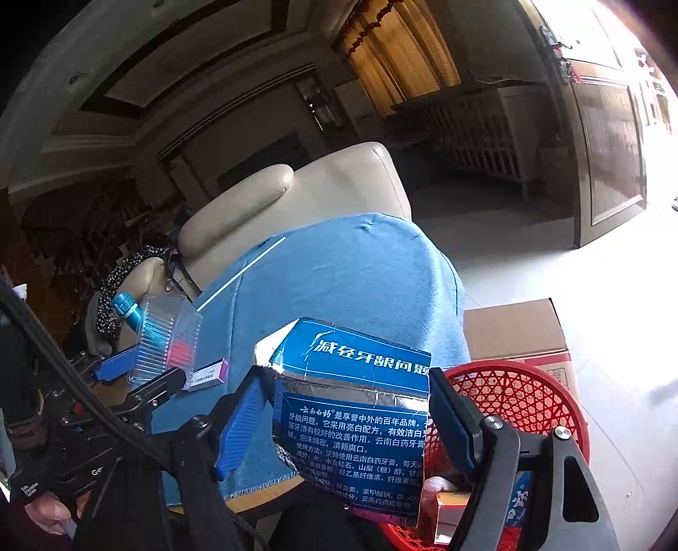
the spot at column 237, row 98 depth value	325 centimetres
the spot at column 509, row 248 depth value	120 centimetres
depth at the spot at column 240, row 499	21 centimetres
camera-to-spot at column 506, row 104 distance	101 centimetres
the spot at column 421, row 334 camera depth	30 centimetres
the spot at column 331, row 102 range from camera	367 centimetres
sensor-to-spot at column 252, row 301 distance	59 centimetres
